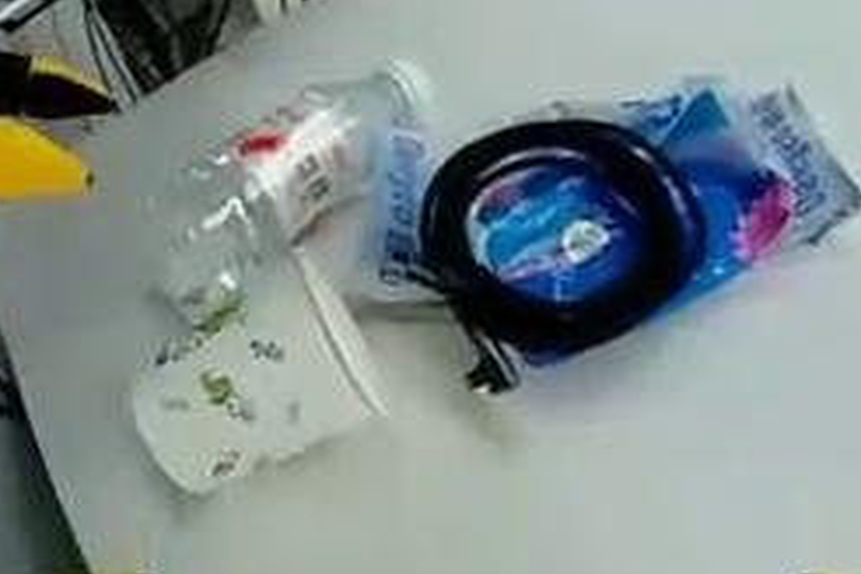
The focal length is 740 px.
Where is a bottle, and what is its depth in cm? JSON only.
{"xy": [271, 176], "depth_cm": 33.7}
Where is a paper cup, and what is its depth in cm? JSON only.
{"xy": [281, 376], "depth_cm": 23.5}
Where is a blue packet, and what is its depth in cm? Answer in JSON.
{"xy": [771, 183], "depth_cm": 27.1}
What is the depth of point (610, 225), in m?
0.289
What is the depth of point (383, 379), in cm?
28.9
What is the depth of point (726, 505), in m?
0.213
